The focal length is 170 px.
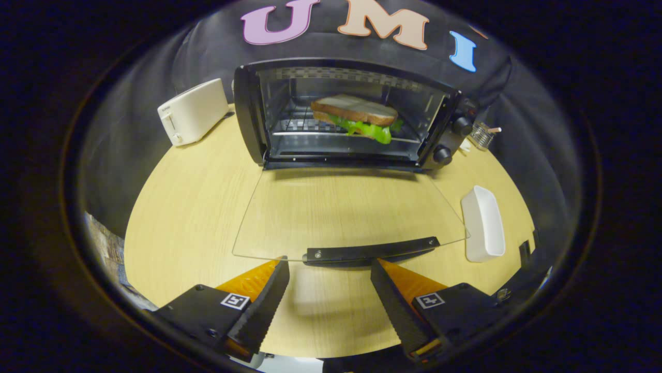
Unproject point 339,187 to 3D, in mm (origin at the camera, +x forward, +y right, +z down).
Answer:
(255, 5, -10)

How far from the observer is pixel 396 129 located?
249 millimetres

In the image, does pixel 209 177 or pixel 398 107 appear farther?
pixel 398 107

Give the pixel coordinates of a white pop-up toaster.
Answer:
(192,110)

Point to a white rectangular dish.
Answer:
(483, 223)

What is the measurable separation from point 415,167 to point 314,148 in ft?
0.56

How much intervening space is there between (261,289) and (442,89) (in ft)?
0.99

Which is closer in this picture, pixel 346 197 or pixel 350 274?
pixel 350 274

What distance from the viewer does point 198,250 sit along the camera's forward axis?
152 mm

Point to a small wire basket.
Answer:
[482, 135]

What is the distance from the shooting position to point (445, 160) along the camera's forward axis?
0.24m

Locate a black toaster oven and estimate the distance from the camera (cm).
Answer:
(248,111), 16.1 cm

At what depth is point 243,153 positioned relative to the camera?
29.2 centimetres

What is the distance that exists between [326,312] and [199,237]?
0.19 metres

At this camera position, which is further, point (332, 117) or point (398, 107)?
point (398, 107)

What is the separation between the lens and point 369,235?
0.662 feet

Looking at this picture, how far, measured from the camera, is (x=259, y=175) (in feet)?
0.84

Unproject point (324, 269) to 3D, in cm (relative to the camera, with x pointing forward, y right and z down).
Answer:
(16.9, -1.2, 9.5)

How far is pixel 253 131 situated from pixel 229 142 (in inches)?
7.63

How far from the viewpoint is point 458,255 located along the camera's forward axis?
185 mm

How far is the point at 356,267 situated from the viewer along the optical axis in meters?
0.17
